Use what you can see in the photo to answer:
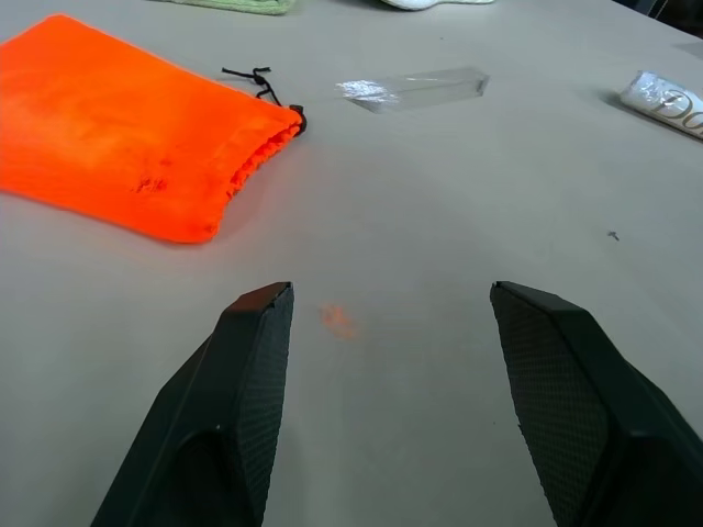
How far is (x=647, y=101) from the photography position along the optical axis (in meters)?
0.395

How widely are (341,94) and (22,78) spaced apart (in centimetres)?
20.1

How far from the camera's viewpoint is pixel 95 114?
22.7cm

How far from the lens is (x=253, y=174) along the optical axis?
0.254 m

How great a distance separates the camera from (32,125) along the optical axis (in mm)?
213

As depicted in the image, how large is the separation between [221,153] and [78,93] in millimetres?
85

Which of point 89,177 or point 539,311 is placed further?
point 89,177

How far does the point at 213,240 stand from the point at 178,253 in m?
0.017

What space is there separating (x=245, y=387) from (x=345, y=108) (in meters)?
0.293

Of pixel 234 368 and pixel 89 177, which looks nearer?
pixel 234 368

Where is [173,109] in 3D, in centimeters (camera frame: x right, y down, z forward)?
(-10.2, -8.9, 24.9)

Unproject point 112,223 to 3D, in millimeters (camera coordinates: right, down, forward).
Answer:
(-116, -20, 210)

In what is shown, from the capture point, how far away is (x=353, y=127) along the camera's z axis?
0.306 metres

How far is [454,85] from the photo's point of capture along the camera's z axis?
0.385m

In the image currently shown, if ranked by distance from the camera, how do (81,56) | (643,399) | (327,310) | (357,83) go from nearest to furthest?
(643,399) < (327,310) < (81,56) < (357,83)

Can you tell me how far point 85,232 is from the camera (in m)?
0.205

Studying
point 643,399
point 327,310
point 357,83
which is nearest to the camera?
point 643,399

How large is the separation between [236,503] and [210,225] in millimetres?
155

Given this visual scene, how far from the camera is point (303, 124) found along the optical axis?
285 mm

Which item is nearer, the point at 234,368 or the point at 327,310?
the point at 234,368

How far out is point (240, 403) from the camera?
0.203 feet

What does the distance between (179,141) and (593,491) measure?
0.762 feet

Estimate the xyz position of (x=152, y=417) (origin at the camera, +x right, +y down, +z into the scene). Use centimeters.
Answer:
(-2.9, 2.3, 6.3)
